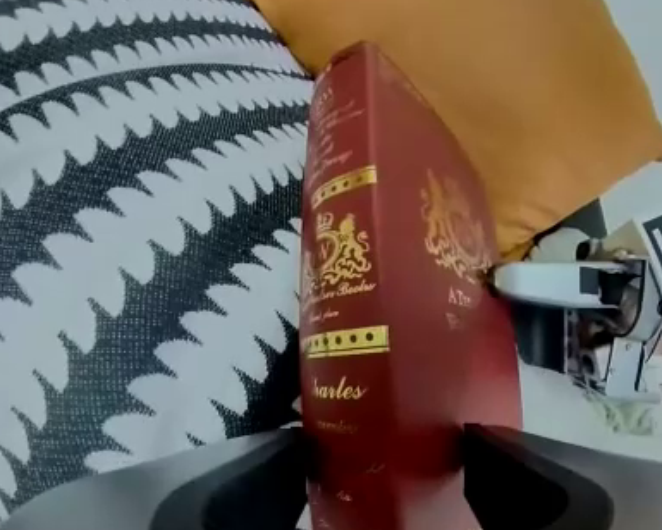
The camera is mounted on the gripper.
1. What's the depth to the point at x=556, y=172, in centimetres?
23.0
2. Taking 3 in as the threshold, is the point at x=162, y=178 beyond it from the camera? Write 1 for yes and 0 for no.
1
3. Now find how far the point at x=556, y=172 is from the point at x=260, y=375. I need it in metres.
0.356
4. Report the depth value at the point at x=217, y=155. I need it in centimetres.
16.2
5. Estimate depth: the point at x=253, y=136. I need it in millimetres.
189
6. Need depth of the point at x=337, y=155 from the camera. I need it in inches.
4.2
